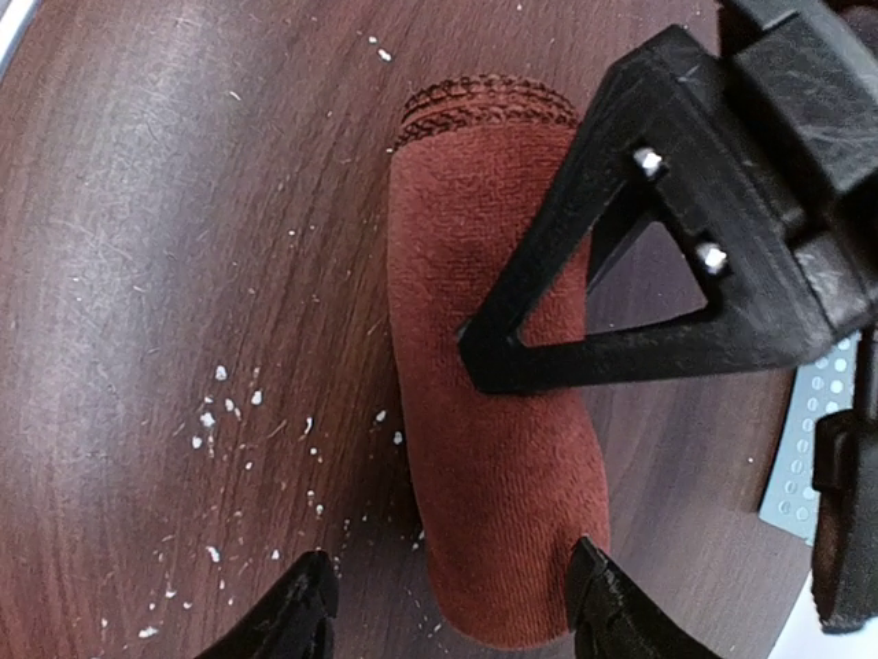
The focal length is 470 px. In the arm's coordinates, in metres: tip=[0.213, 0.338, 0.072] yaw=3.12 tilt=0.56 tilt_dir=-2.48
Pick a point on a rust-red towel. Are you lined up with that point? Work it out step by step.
Rust-red towel: pixel (508, 467)
Where the gripper would land: (370, 480)
Gap right in the picture ≈ 0.022 m
Gap up in the picture ≈ 0.018 m
Picture right, in the arm's axes = (cos(yaw), sin(yaw)) = (cos(3.12), sin(3.12)) = (-1.000, 0.022)
Picture up, in the arm's axes = (-sin(yaw), cos(yaw)) = (-0.022, -1.000)
Move = gap right × picture right + gap up × picture up = 0.022 × (-1.000, 0.022) + 0.018 × (-0.022, -1.000) = (-0.022, -0.018) m
New position = tip + move = (0.213, 0.338) + (-0.022, -0.018) = (0.191, 0.320) m
Length of the move = √((-0.022)² + (-0.018)²) = 0.028 m
Lined up (within 0.02 m)? 0.028 ≥ 0.02, so no
